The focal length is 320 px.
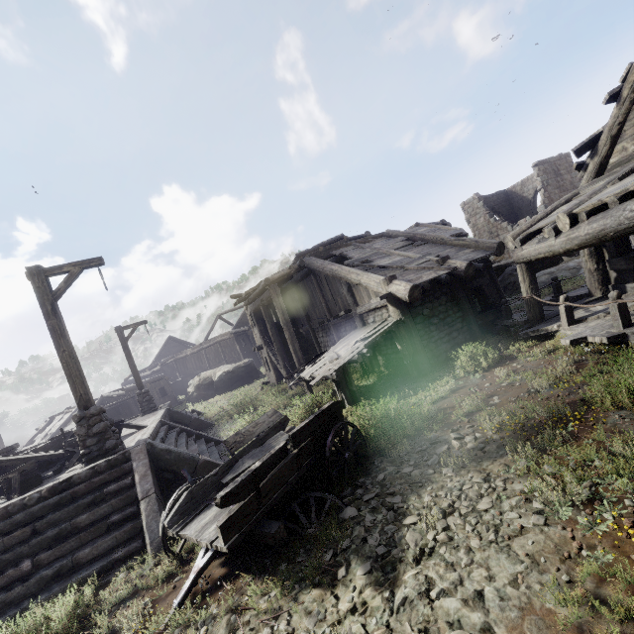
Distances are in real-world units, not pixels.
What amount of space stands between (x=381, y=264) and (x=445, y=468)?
892 cm

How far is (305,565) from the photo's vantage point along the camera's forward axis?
3.83m

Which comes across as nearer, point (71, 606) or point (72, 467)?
point (71, 606)

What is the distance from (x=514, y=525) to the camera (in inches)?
128

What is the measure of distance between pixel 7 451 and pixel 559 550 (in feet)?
47.4

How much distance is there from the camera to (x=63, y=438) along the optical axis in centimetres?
1023

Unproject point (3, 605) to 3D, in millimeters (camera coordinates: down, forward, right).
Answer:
(4519, 4961, -4907)

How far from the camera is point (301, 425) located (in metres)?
5.20

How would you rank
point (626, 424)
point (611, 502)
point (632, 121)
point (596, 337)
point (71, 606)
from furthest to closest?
point (632, 121) → point (596, 337) → point (71, 606) → point (626, 424) → point (611, 502)

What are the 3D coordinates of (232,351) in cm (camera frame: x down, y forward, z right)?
(390, 3619, -967)

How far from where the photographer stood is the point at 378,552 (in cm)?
354

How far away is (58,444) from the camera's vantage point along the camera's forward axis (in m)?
10.4

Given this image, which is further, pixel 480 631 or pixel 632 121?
pixel 632 121

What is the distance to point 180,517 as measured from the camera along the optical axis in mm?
4828

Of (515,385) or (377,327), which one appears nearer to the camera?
(515,385)

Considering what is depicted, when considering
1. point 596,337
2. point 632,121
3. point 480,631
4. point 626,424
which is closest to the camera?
point 480,631

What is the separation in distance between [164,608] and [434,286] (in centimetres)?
1024

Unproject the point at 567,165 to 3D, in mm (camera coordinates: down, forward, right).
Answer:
(-11907, 24984, 19714)

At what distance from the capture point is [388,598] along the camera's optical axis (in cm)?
299

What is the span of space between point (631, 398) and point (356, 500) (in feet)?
13.7

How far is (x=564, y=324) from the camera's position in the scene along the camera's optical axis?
25.9 feet

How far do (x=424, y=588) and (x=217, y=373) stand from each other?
84.4 feet

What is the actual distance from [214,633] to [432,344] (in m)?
8.79
